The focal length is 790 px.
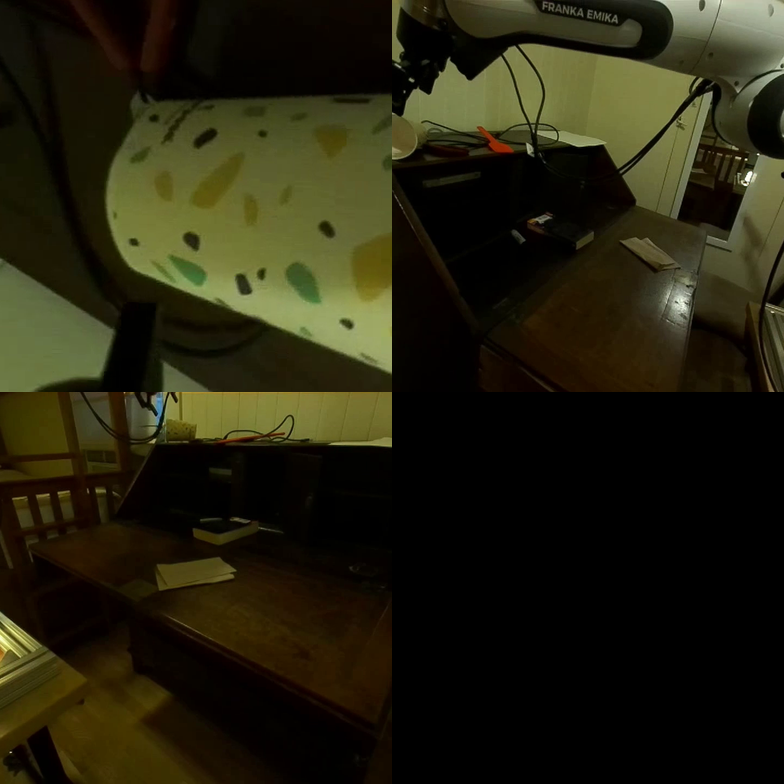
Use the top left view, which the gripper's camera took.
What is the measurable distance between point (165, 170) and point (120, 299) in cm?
17.4

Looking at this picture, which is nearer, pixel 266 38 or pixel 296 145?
pixel 296 145

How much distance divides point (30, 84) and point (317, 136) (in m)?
0.157

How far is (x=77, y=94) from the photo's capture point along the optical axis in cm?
32.5

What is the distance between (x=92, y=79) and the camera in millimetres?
314

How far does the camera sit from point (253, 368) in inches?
15.43

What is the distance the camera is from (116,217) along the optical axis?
0.856ft

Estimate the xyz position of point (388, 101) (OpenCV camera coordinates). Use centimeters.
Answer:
(5.4, -2.6, 22.2)

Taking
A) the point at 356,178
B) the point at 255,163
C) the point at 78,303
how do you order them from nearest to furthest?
the point at 356,178
the point at 255,163
the point at 78,303

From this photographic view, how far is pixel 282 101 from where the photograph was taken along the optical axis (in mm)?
245

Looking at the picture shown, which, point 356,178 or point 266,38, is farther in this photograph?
point 266,38

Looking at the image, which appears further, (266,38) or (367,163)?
(266,38)

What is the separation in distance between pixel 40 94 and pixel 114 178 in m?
0.094

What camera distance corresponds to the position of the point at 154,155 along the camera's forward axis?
0.250 meters

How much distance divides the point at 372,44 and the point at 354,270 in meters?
0.080

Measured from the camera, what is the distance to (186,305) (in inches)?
15.03

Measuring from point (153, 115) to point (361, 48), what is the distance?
0.070 metres

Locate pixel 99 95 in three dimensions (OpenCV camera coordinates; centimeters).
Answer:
(-3.8, -3.9, 31.8)

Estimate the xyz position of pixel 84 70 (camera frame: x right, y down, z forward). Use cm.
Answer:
(-4.3, -4.9, 31.4)

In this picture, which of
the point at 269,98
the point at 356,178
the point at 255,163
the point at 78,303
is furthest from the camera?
the point at 78,303

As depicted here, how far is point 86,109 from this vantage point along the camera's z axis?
1.076ft

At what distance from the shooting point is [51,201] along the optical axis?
0.378m
